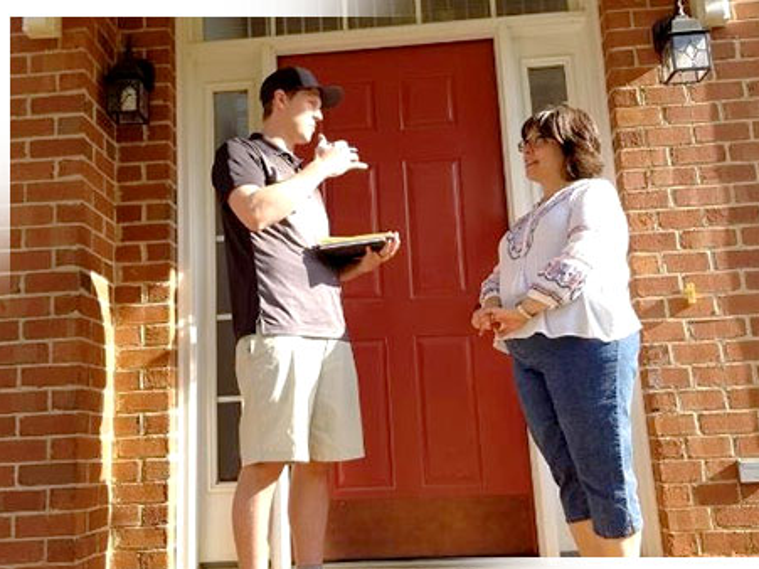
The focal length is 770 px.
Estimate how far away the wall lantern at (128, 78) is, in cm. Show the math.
Edges: (130, 42), (117, 124)
Physical size ≈ 31.3 cm
Size in the image = √((130 - 117)² + (124 - 42)²) = 83 px
Distance from the camera = focal length · physical size / size in the image = 770 · 31.3 / 83 = 290.4 cm
